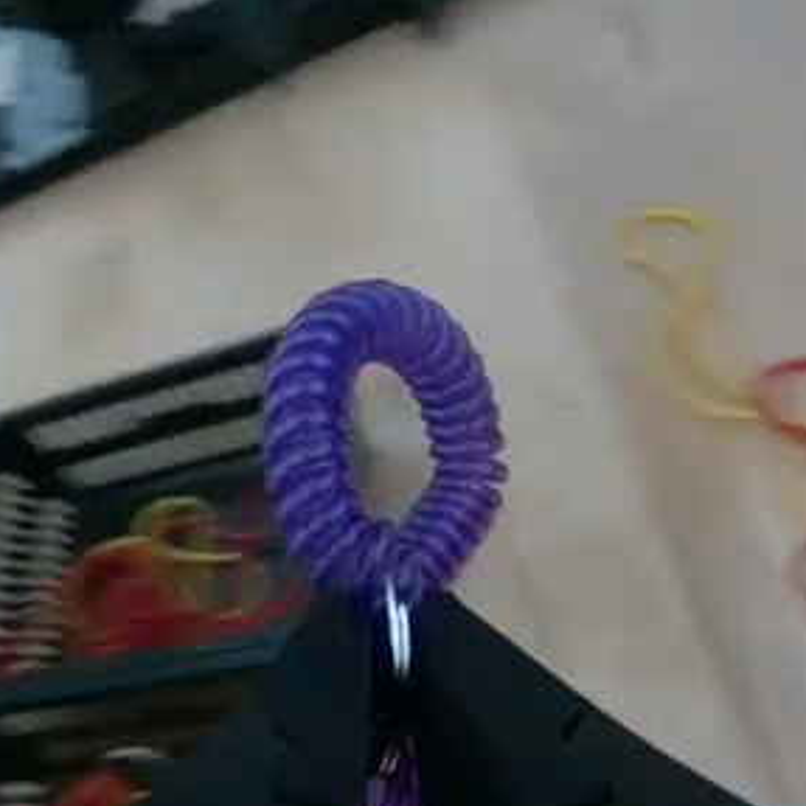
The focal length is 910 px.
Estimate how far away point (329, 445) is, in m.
0.100
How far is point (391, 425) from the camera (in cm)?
34.4
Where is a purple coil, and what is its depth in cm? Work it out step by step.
Position in the image: (372, 324)
Edge pixels: (384, 282), (384, 591)
Span in pixels = 591 - 282 = 309 px
Real span: about 3.5 cm
Distance = focal length * real span / span in pixels = 910 * 3.5 / 309 = 10.3 cm
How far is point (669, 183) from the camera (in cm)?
34.5
